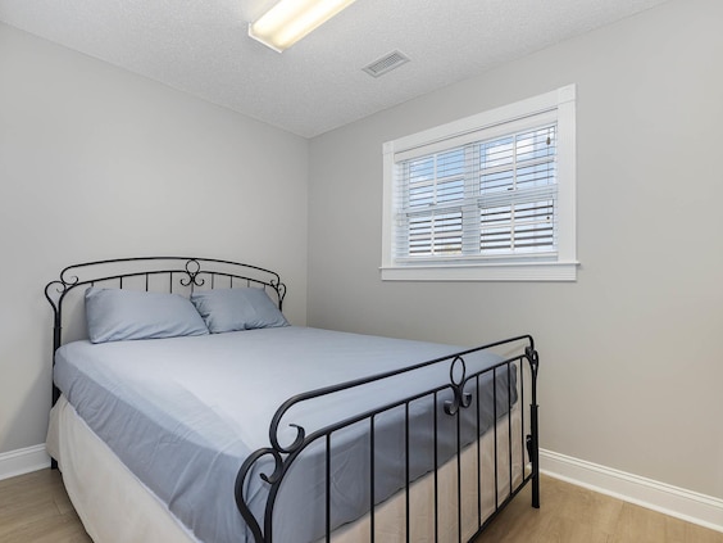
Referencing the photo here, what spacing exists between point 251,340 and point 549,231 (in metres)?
1.88

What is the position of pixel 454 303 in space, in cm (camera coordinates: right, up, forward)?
(64, -22, 262)

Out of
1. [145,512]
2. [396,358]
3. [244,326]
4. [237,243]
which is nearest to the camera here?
[145,512]

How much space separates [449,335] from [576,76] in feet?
5.65

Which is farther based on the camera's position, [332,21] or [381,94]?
[381,94]

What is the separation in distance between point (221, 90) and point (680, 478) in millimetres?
3590

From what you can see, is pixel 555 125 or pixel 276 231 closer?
pixel 555 125

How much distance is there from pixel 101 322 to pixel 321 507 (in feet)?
6.18

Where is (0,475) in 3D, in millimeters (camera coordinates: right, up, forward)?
(-1961, -1108, 2114)

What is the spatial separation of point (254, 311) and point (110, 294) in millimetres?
889

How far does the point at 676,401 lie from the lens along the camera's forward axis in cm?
181

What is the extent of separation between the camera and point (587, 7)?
1.95 meters

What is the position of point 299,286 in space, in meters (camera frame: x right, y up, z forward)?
(-0.59, -0.15, 3.69)

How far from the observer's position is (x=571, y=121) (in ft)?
7.05

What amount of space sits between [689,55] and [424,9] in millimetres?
1288

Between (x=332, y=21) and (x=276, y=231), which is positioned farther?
(x=276, y=231)

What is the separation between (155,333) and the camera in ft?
7.55

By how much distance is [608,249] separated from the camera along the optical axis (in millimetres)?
2020

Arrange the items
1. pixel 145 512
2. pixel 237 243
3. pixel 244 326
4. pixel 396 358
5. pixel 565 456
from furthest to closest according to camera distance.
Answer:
pixel 237 243, pixel 244 326, pixel 565 456, pixel 396 358, pixel 145 512

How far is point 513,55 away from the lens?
2352 millimetres

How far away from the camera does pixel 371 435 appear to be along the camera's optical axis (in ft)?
3.41

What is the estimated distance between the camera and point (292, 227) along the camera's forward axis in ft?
12.0

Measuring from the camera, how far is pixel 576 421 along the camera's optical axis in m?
2.11
